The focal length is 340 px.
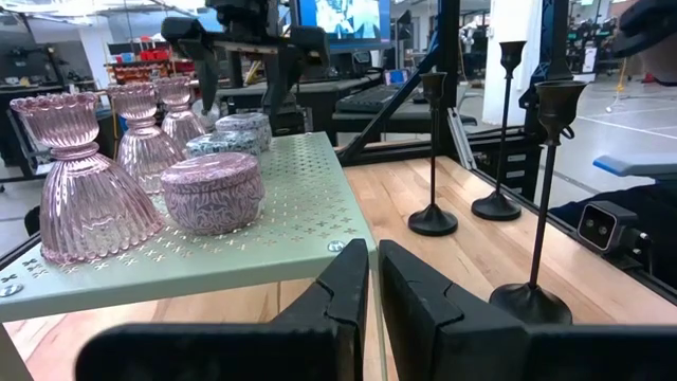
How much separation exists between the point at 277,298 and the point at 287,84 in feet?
0.811

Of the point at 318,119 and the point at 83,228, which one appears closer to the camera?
the point at 83,228

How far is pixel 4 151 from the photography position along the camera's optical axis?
325.4cm

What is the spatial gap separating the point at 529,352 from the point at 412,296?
0.036 m

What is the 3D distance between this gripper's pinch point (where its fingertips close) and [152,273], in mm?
135

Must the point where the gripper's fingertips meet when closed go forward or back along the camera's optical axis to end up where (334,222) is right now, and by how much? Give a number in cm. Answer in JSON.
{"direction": "forward", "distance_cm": 10.9}

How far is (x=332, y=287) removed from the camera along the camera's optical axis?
73 mm

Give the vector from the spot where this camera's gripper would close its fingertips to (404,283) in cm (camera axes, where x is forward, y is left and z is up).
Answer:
(-3.3, -0.4, -0.1)

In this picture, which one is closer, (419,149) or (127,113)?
(127,113)

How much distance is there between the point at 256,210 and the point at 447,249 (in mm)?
289

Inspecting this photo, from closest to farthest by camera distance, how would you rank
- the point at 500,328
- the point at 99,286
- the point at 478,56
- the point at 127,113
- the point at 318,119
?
the point at 500,328, the point at 99,286, the point at 127,113, the point at 318,119, the point at 478,56

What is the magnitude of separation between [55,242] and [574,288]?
431mm

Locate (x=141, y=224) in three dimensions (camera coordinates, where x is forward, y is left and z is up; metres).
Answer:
(0.220, 0.129, -0.020)

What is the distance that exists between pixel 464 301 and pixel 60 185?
0.232 meters

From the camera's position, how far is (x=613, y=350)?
3.6 cm

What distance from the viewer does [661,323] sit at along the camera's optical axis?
0.297m

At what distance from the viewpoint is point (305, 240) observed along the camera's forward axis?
20.1 cm

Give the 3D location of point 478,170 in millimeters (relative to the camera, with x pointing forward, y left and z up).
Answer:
(692, -278, 47)

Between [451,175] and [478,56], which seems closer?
[451,175]

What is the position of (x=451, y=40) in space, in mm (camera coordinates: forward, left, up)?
(718, -231, 323)

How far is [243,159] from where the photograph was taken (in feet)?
0.764

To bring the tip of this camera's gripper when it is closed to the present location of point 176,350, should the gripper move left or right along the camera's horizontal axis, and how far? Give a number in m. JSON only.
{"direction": "left", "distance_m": 0.028}

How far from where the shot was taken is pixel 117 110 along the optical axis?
290 mm

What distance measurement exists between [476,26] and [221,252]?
161.58 inches

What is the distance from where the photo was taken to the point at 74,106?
196mm

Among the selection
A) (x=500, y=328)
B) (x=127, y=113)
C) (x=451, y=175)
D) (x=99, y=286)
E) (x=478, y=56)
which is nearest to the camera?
(x=500, y=328)

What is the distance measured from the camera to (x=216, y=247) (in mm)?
204
